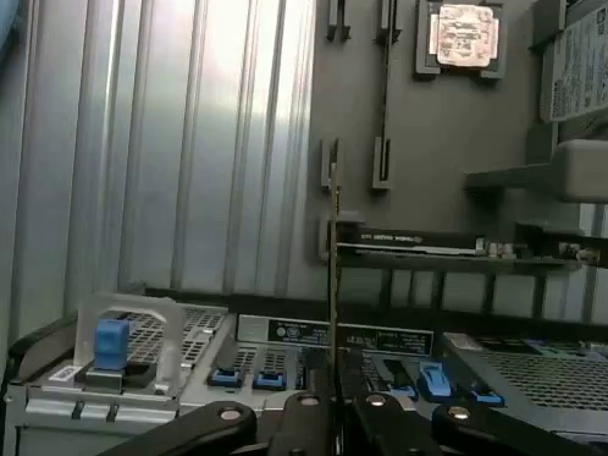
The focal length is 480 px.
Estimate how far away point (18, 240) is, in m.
0.35
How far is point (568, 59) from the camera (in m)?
0.31
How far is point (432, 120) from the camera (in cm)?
35.1
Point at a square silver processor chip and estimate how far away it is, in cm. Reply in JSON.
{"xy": [468, 27], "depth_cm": 33.7}
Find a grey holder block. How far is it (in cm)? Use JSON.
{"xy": [585, 170], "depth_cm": 22.0}
